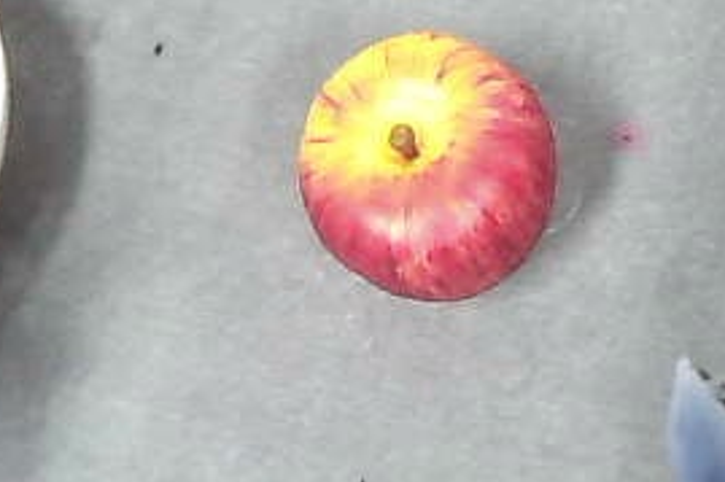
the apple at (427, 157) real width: 7.0 cm
